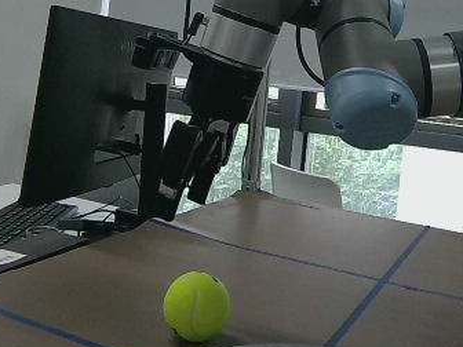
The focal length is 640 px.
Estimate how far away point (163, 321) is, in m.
0.69
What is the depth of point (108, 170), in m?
1.20
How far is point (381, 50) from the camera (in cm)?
56.3
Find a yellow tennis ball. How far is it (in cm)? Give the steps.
Location: (196, 298)
Edge pixels: (167, 292), (226, 321)
Size in pixels = √((226 − 167)² + (321 − 292)²) = 66 px
Actual size ≈ 6.7 cm
Distance from the camera = focal length × actual size ÷ size in pixels = 640 × 6.7 ÷ 66 = 65.0 cm
